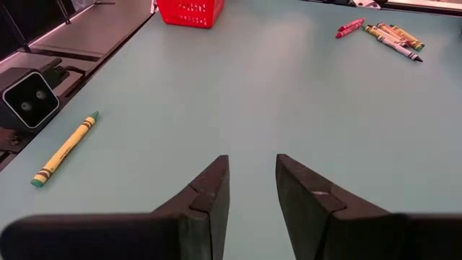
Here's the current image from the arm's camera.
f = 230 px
how far forward along the gripper's pointing direction is the yellow crayon near [44, 174] relative to the finger tips
(Unit: cm) Round it.
7 cm
Should the gripper go up or down in the onboard camera view so it's aimed squarely at the yellow crayon near [44, 174]?
down
how far is the red bin near [190, 13] in front of gripper along the direction its pointing
(Unit: cm) Round it.
35 cm
In the image seen by the wrist camera, must the arm shift upward or downward to aim at the red bin near [190, 13]?
up
